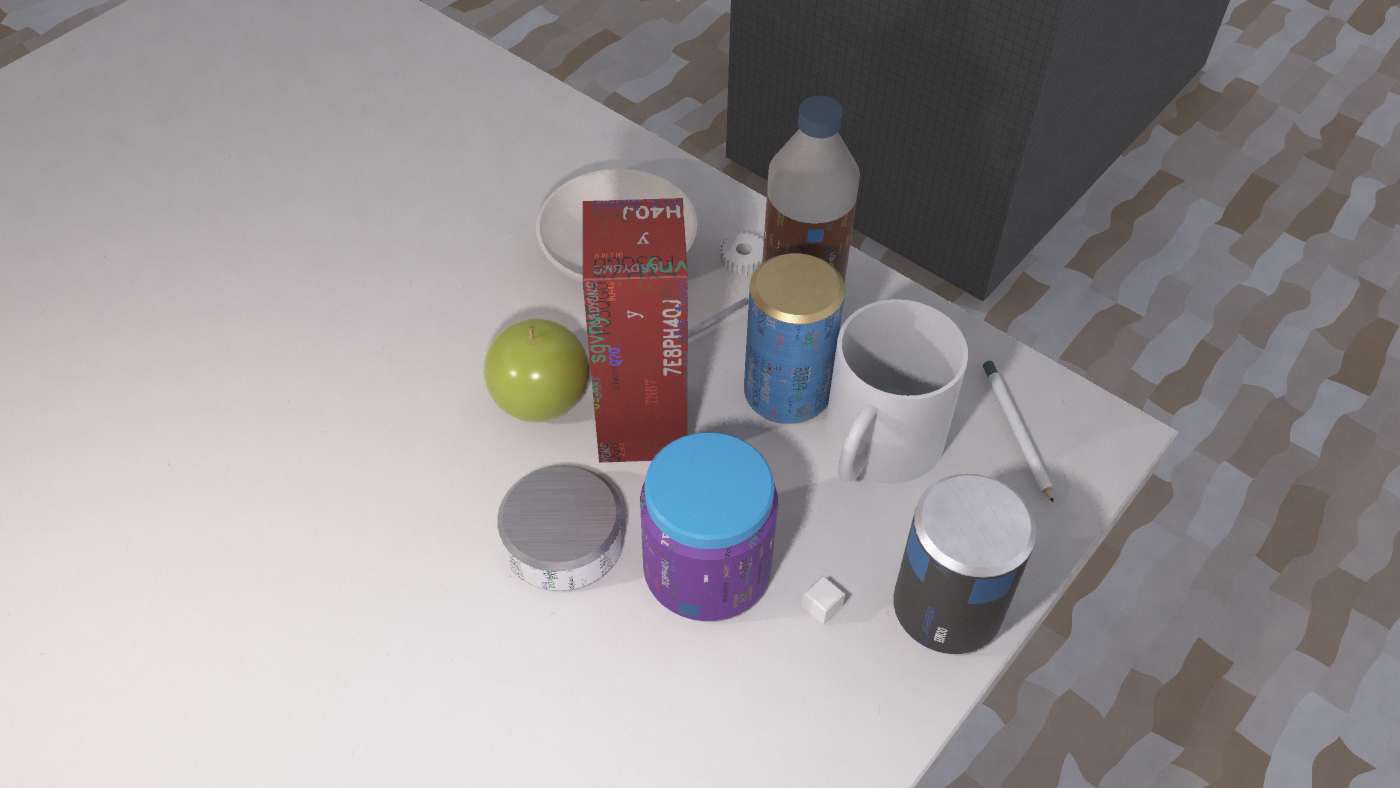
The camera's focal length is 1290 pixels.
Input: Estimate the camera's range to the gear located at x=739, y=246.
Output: Approx. 107 cm.
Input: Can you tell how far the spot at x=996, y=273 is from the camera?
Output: Approx. 205 cm.
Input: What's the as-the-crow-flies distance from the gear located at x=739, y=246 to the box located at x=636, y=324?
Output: Approx. 27 cm.
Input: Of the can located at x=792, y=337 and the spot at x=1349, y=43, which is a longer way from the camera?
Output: The spot at x=1349, y=43.
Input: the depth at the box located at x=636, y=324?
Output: Approx. 82 cm.
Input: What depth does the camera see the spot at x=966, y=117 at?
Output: Approx. 185 cm.
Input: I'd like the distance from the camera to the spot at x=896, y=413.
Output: Approx. 87 cm.
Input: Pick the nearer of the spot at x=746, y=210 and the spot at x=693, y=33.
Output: The spot at x=746, y=210.
